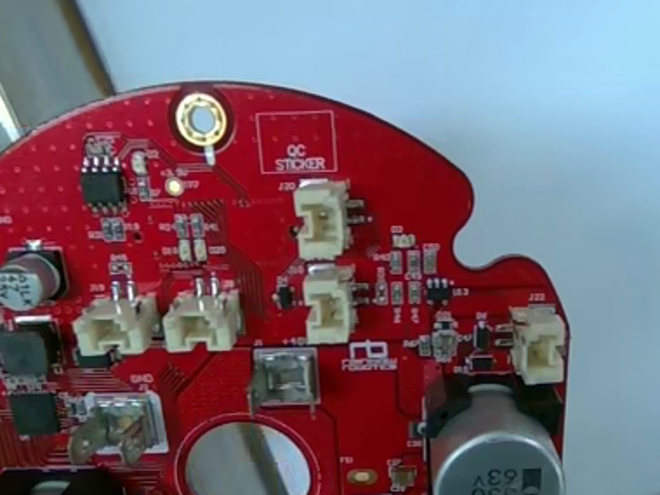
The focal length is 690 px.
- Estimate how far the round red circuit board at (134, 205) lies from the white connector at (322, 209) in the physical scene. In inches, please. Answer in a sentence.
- It comes to 1 in.
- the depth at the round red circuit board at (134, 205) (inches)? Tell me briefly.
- Depth: 4 in.
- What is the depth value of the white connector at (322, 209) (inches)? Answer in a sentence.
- The camera is 4 in from the white connector at (322, 209).
